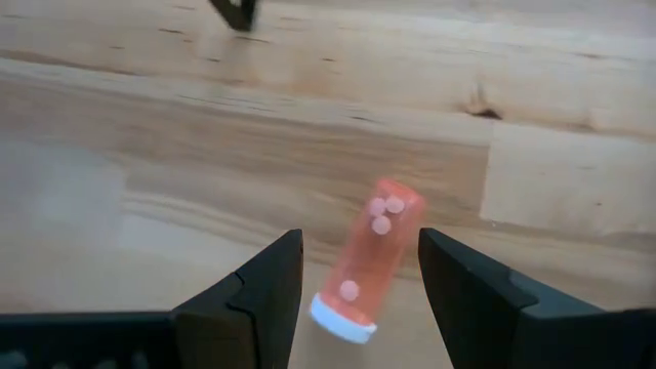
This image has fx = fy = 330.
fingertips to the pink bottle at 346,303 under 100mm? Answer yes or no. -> yes
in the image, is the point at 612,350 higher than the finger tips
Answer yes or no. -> no
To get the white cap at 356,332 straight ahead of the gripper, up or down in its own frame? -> down
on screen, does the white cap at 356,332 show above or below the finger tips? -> below
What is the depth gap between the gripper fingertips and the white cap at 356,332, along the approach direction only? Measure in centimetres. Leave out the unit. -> 1.4
